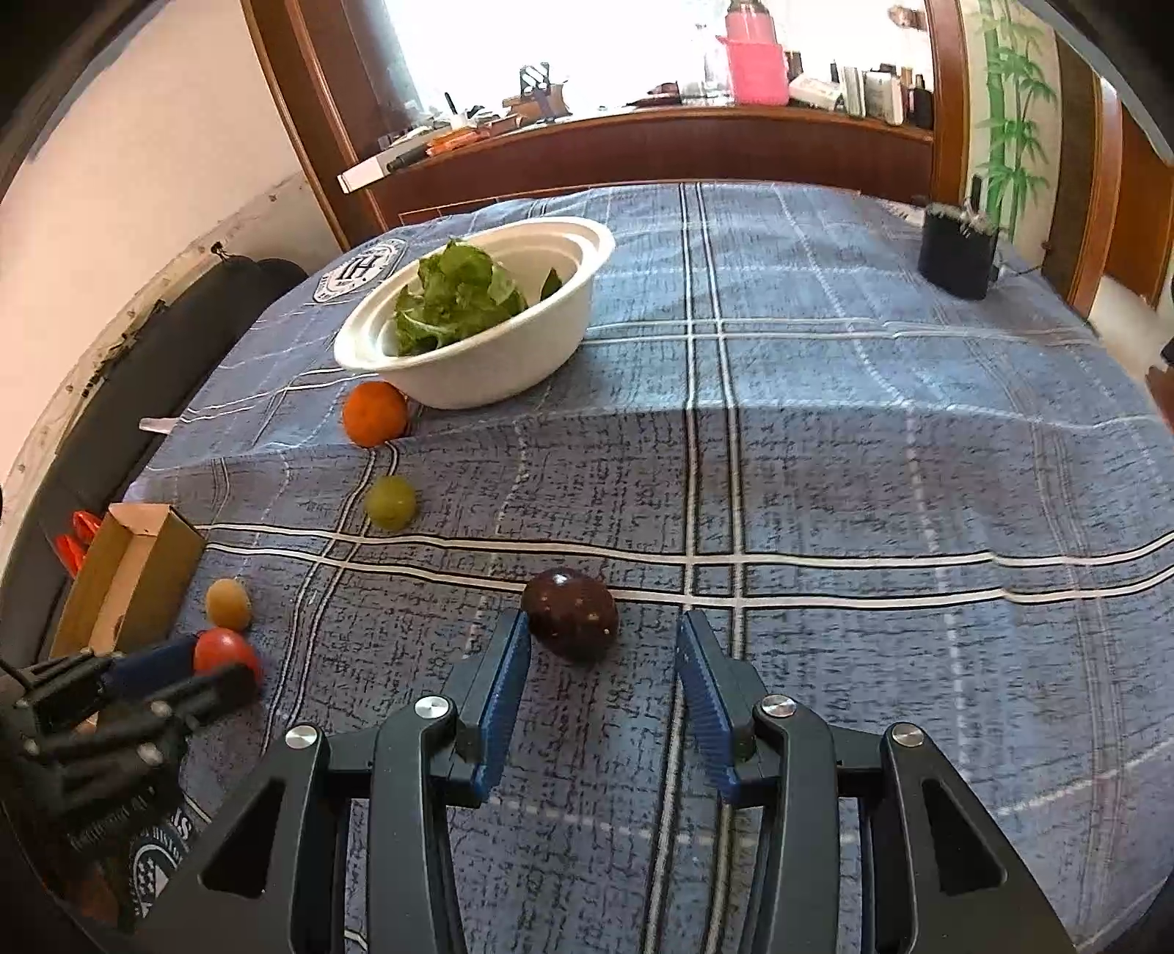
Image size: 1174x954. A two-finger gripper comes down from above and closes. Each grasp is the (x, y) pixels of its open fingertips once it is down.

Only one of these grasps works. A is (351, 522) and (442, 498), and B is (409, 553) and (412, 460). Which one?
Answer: A

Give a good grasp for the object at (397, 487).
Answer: [[365, 489], [436, 533]]

